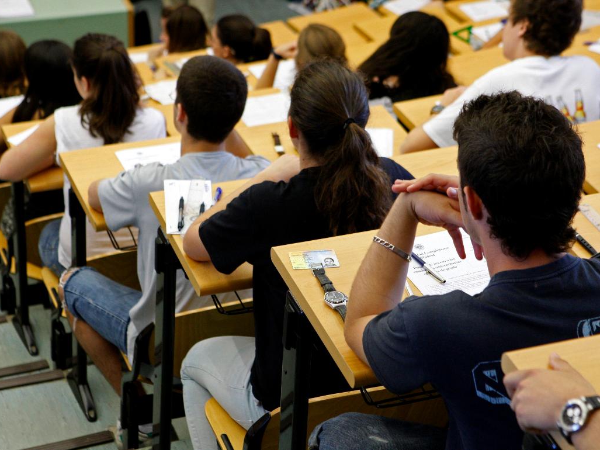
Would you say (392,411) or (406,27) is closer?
(392,411)

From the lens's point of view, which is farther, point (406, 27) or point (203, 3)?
point (203, 3)

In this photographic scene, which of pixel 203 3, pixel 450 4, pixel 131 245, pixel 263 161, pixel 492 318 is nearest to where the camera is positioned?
pixel 492 318

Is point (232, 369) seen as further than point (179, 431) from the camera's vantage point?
No

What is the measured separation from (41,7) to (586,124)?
15.1 ft

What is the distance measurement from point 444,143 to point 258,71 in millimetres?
1679

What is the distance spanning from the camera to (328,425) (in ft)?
5.67

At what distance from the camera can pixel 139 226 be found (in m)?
2.39

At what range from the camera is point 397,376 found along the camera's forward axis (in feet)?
4.60

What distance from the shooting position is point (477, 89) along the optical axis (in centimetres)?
284

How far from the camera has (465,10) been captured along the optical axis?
211 inches

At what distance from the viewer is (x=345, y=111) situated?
189 centimetres

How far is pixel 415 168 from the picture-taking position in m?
2.35

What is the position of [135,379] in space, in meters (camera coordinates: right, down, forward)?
(-0.48, 0.45, 2.44)

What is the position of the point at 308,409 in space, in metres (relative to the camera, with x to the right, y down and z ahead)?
(0.02, 0.39, 1.77)

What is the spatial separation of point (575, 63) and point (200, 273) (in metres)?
1.69

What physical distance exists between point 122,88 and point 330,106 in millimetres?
1201

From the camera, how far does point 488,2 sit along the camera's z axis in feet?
17.9

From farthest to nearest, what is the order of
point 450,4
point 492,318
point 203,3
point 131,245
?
point 203,3
point 450,4
point 131,245
point 492,318

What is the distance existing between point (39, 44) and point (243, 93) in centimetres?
117

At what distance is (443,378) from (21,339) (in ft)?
7.70

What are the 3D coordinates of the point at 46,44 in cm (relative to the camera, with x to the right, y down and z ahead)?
(-95, -68, 315)

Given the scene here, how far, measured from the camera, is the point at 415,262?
181cm
